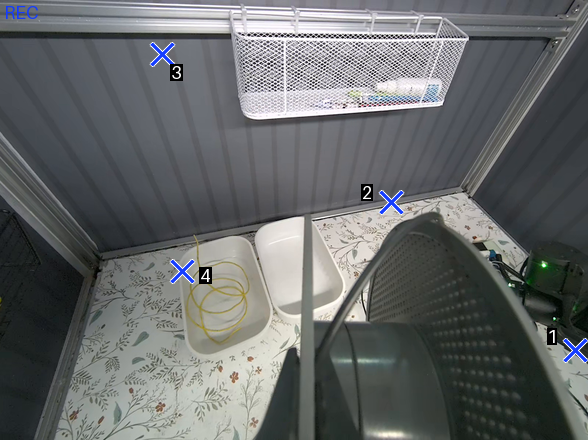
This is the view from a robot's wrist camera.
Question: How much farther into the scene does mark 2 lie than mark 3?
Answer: 37.3 centimetres.

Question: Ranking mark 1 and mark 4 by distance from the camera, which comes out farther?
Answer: Mark 4.

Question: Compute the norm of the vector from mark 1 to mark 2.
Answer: 53.0 centimetres.

